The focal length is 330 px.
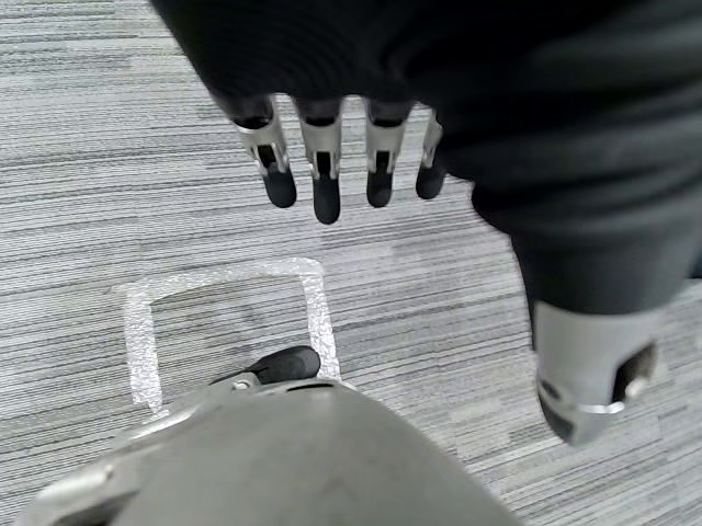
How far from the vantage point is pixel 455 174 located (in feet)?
0.215

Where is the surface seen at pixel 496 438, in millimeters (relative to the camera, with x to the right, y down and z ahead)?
(248, 303, 603)

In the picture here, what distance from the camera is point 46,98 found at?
514 mm

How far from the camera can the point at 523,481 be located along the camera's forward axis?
0.606 metres

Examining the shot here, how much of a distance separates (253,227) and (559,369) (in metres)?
0.544

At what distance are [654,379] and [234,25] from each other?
3.144 ft

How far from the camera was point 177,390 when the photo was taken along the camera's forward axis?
0.505 m

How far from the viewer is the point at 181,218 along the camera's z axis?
0.536m

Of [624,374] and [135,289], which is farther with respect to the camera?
[135,289]

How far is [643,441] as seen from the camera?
680mm

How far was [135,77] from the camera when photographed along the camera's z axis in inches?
21.55

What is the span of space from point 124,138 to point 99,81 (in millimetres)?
104

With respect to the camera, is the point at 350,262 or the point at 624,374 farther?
the point at 350,262

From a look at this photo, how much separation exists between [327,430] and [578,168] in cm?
11.2

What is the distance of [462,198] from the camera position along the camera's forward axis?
25.70 inches

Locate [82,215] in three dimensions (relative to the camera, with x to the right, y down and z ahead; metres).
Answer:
(-0.422, -0.087, 0.507)

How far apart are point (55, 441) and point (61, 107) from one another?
501 millimetres

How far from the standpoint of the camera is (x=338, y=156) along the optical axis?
0.500 ft

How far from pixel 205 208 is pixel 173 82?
22.4cm

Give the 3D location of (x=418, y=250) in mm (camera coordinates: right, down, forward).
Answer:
(109, -41, 616)

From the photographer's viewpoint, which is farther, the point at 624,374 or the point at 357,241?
the point at 357,241
